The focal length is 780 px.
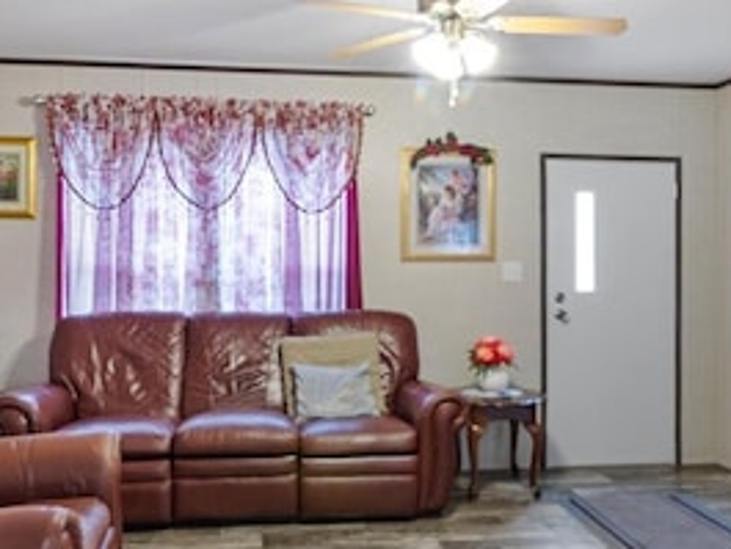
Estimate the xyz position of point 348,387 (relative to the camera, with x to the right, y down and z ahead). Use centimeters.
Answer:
(-10, 62, 439)

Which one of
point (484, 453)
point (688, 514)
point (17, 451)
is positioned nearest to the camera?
point (17, 451)

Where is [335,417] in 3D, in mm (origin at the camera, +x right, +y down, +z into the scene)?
(-176, 770, 4274)

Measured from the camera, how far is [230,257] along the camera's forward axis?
15.6 ft

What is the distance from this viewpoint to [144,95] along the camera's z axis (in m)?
4.67

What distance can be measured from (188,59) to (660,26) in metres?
2.60

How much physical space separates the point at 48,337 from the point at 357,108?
2363 mm

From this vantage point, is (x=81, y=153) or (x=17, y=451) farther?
(x=81, y=153)

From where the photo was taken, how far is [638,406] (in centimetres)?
527

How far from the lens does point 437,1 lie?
2984 mm

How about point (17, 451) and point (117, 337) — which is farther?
point (117, 337)

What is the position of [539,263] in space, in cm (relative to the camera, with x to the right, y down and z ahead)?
(112, -8, 513)

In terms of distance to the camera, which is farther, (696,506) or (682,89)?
(682,89)

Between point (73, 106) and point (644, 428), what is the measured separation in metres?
4.17

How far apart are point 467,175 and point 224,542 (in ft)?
8.80

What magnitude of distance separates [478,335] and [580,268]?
2.64 ft

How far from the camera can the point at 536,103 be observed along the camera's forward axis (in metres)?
5.12

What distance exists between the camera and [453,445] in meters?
4.14

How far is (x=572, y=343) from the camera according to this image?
5.18 m

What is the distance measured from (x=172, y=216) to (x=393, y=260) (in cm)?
142

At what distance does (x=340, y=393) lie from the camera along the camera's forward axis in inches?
172

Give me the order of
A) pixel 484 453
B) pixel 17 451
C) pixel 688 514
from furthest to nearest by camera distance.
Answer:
1. pixel 484 453
2. pixel 688 514
3. pixel 17 451

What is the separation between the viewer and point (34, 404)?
12.5 ft
